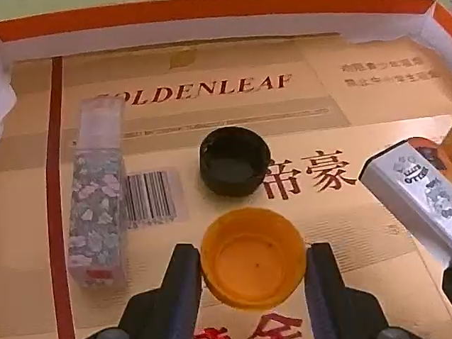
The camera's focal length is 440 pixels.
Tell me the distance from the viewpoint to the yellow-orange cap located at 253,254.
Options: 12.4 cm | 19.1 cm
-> 12.4 cm
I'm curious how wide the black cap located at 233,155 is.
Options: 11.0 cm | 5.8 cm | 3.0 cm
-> 3.0 cm
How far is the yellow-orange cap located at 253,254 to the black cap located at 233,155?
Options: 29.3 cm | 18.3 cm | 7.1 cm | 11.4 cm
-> 7.1 cm
